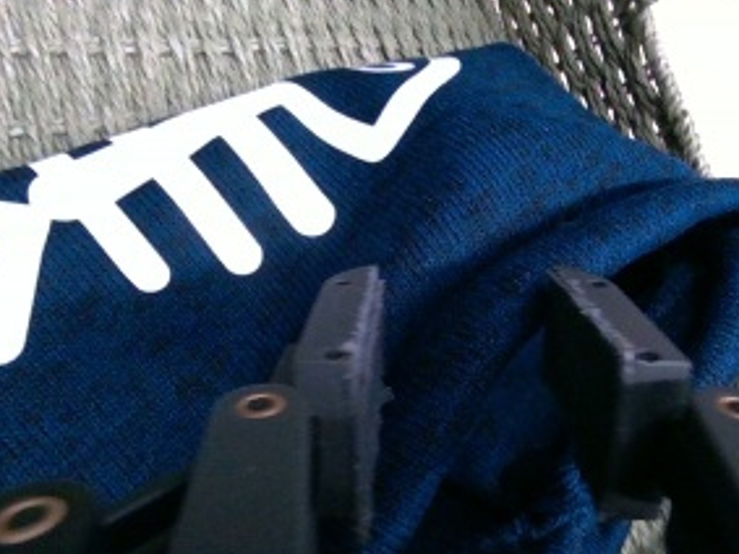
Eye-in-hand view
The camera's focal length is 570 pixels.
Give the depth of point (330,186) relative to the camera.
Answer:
Close to 5.0 inches.
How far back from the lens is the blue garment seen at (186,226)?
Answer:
Close to 4.6 inches.
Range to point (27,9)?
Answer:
Estimated at 7.4 inches.
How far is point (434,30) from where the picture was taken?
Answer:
I'd say 9.5 inches.
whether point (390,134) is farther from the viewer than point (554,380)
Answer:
Yes
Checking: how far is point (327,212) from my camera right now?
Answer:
That's 4.9 inches.
